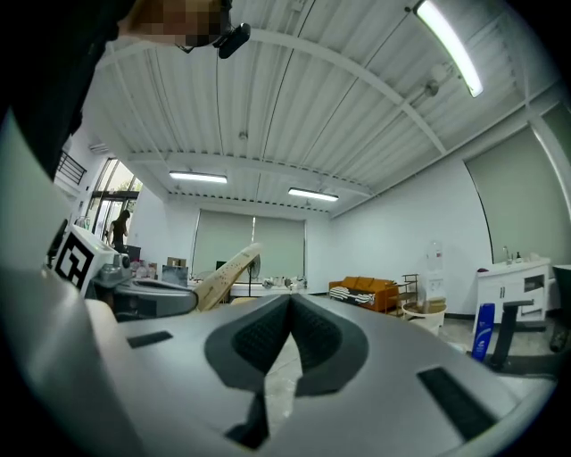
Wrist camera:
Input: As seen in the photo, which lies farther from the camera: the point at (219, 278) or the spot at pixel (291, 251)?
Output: The spot at pixel (291, 251) lies farther out.
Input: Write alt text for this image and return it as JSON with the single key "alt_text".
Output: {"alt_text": "Wide-angle view from a gripper camera of a bright indoor space with pale blinds, a sofa and ceiling lights"}
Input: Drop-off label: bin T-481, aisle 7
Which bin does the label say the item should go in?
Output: T-481
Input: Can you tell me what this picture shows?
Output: It is a fisheye view past a gripper into a white-walled room with a ribbed ceiling, strip lights, an orange-brown sofa and a white cabinet, with part of a person at the upper left.
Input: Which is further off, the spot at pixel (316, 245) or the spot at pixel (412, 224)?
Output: The spot at pixel (316, 245).
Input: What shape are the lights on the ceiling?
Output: Long, narrow strips
